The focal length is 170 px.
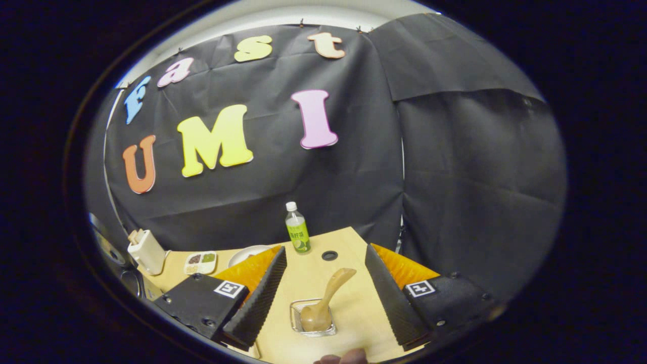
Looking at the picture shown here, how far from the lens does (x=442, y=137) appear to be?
1.789ft

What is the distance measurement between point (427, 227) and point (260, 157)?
910mm

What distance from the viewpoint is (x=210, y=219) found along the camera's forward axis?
59.0 centimetres

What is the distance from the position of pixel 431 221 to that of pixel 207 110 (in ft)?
4.104

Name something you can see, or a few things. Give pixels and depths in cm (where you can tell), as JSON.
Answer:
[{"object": "white holder", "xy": [146, 251]}, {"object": "small clear container", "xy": [297, 317]}, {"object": "small divided dish", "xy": [200, 262], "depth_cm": 42.1}]

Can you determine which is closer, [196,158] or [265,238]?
[196,158]

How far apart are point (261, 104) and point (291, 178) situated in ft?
1.345

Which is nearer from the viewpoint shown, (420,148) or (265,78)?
(265,78)

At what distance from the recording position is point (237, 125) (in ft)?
1.907

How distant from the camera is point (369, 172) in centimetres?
79.6

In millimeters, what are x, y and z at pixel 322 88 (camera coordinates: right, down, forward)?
(-5, -530, 645)

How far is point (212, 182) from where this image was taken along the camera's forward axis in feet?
1.901

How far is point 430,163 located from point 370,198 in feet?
1.249

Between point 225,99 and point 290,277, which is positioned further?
point 225,99

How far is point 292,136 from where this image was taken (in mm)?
659

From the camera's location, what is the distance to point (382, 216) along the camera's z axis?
865 millimetres

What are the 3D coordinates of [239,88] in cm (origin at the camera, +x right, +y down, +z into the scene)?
(-39.0, -51.1, 53.9)

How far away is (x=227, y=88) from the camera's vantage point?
1.689 ft
